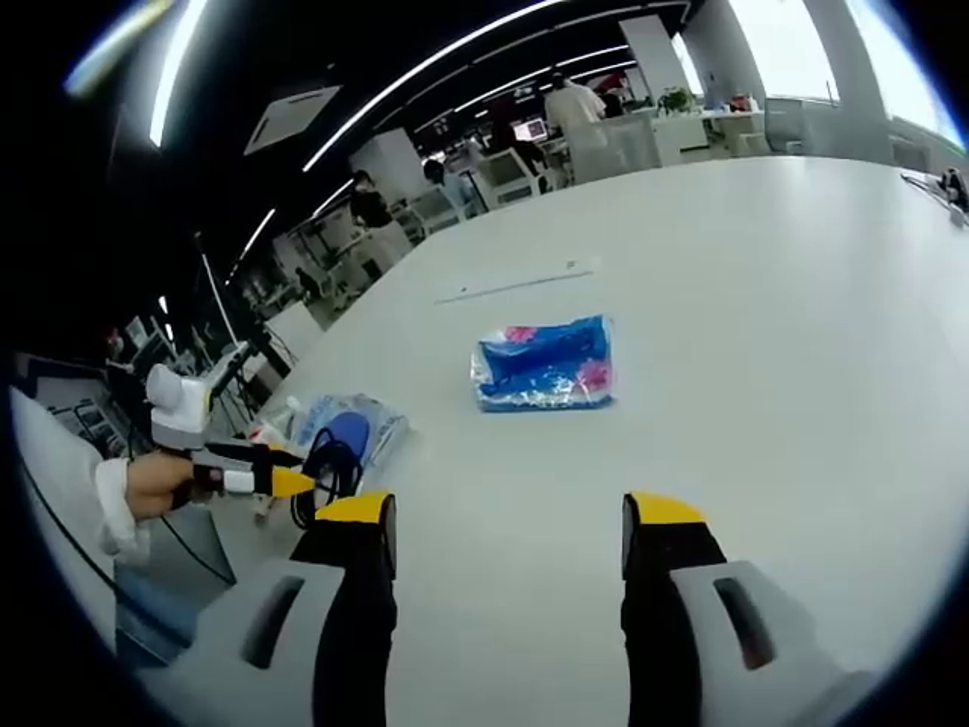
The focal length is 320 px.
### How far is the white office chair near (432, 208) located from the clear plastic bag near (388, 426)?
~3015 millimeters

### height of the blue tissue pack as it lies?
Its top is 38 millimeters up.

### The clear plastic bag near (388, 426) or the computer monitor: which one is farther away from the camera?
The computer monitor is further away.

